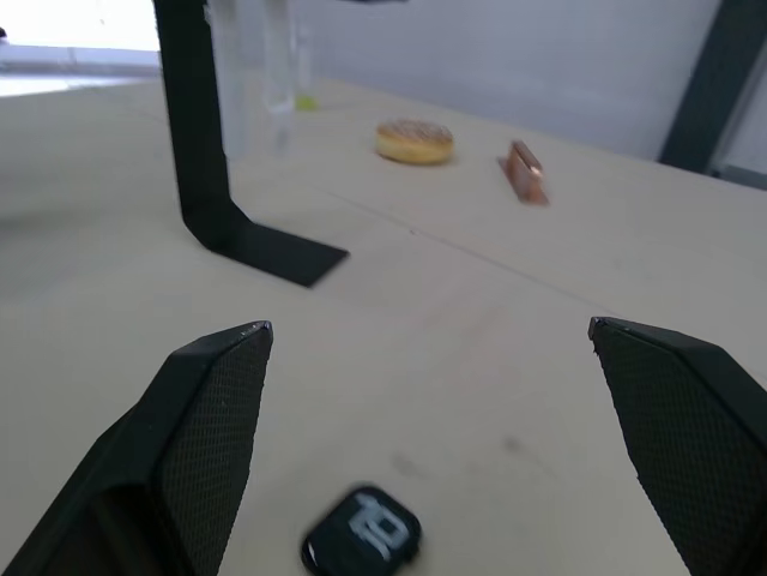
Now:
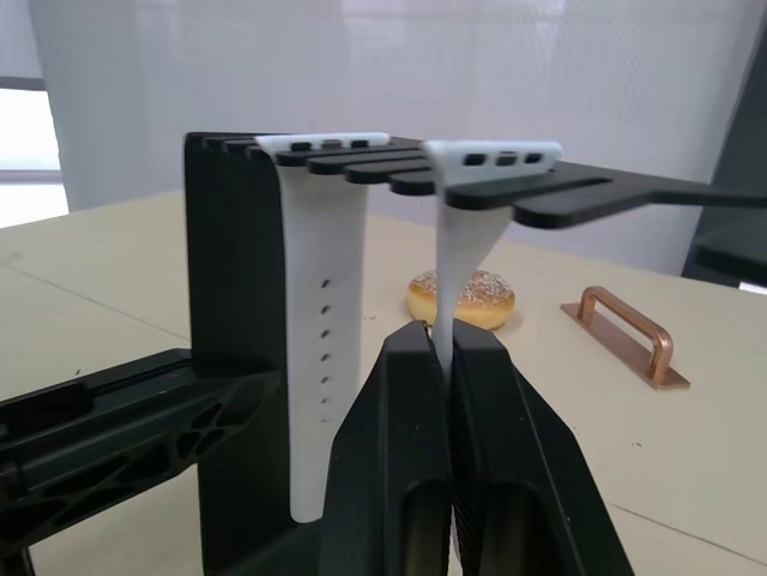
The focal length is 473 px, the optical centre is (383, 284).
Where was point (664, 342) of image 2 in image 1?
[536, 171]
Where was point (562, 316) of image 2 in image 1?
[494, 164]
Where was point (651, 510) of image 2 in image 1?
[455, 240]
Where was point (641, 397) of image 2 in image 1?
[507, 205]
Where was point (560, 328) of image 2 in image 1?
[486, 170]
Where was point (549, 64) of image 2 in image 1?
out of view
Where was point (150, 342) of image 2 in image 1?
hidden
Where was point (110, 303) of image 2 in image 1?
hidden
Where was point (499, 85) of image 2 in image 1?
out of view
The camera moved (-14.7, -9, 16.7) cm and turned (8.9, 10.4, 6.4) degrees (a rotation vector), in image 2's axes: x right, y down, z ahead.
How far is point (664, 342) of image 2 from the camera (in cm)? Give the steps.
In image 1: (536, 171)
Lens distortion: small
Corrected for the turn = (536, 171) rotated by (-8.9, -10.4, -6.4) degrees = (434, 239)
Parallax in x = 434 - 664 = -230 px
Pixels from centre = 434 - 383 = 51 px
Depth = (focal length * move right - pixels from centre * move ahead) / parallax = (473 * (-14.7) - 51 * 16.7) / (-230) = (-6953.1 - 851.7) / (-230) = -7804.8 / (-230) = 33.9 cm
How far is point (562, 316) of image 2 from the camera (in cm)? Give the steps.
In image 1: (494, 164)
Lens distortion: small
Corrected for the turn = (494, 164) rotated by (-8.9, -10.4, -6.4) degrees = (395, 235)
Parallax in x = 395 - 562 = -167 px
Pixels from centre = 395 - 383 = 12 px
Depth = (focal length * move right - pixels from centre * move ahead) / parallax = (473 * (-14.7) - 12 * 16.7) / (-167) = (-6953.1 - 200.4) / (-167) = -7153.5 / (-167) = 42.8 cm
